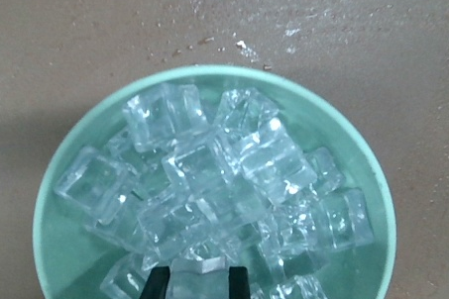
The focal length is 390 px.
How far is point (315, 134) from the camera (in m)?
0.141
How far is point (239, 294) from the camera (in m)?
0.134
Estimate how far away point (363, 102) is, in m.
0.186
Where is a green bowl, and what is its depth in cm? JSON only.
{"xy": [73, 260], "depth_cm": 15.2}
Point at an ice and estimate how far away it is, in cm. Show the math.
Location: (274, 162)
Opposite edges: (253, 133), (294, 194)
Apparent span = √((294 - 253)² + (194 - 133)²) = 73 px
Real span ≈ 2.9 cm
Distance from the camera = focal length × real span / apparent span = 390 × 2.9 / 73 = 15.5 cm
